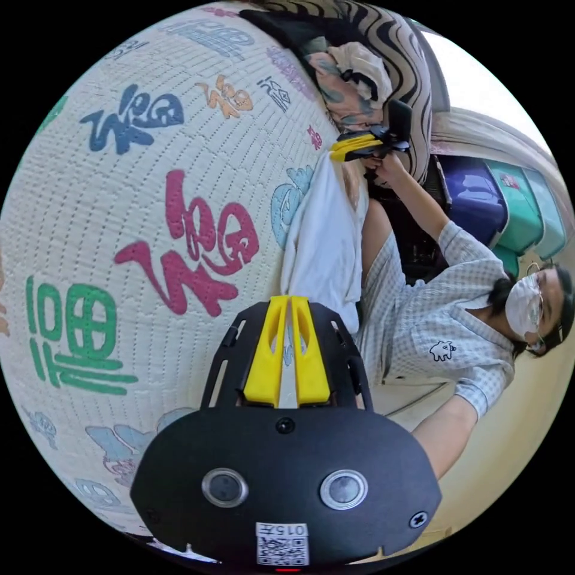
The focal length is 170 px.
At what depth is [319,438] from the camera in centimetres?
4.1

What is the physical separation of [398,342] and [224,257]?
0.554m

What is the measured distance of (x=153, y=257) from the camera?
8.8 centimetres

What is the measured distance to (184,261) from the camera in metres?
0.107

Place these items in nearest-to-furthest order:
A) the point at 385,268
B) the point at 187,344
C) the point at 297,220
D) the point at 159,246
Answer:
the point at 159,246, the point at 187,344, the point at 297,220, the point at 385,268

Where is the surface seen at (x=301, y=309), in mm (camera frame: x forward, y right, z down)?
(107, 7, 10)

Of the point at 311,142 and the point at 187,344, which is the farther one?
the point at 311,142

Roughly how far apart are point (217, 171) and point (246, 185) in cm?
3.2

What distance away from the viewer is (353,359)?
7.4 cm

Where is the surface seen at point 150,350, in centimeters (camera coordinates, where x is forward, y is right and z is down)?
(9.3, -10.4, 4.2)

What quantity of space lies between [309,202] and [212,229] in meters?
0.143

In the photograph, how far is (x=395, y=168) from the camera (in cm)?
30.2

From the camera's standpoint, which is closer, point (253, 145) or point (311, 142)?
point (253, 145)

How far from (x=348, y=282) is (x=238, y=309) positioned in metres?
0.266

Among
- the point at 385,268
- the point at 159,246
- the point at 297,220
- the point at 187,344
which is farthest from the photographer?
the point at 385,268

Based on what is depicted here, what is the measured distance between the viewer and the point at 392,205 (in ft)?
1.935

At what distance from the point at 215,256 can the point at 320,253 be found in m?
0.156

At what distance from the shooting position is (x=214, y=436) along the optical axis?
0.040m

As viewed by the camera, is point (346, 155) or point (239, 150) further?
point (346, 155)

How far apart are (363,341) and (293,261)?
0.481 meters

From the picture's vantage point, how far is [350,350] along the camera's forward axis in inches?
3.09

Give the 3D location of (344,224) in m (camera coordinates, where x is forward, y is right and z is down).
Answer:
(0.298, 0.102, -0.133)

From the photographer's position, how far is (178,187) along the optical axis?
9.0 centimetres
